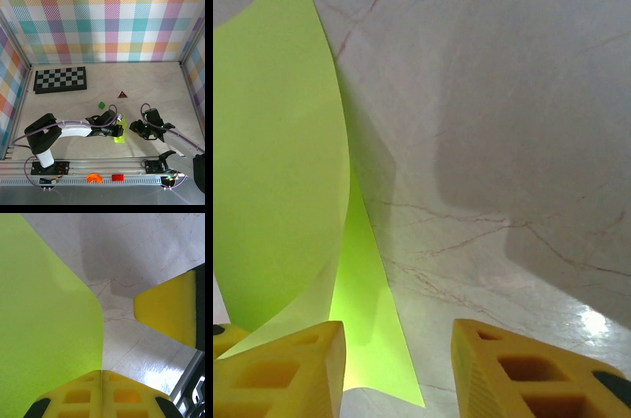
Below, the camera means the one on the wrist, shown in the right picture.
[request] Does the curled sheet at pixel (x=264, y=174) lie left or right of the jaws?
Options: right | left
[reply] left
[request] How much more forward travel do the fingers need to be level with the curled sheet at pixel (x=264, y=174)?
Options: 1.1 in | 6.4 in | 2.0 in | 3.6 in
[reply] 3.6 in
